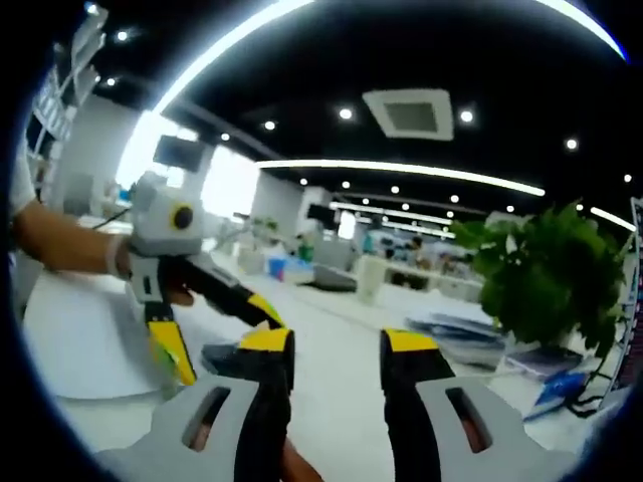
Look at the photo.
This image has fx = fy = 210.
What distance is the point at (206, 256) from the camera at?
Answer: 0.20 metres
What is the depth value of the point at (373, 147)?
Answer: 3.66 metres
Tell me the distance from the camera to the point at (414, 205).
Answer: 5.24 metres
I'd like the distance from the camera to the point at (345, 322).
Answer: 0.38 metres
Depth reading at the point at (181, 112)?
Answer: 3.06 metres
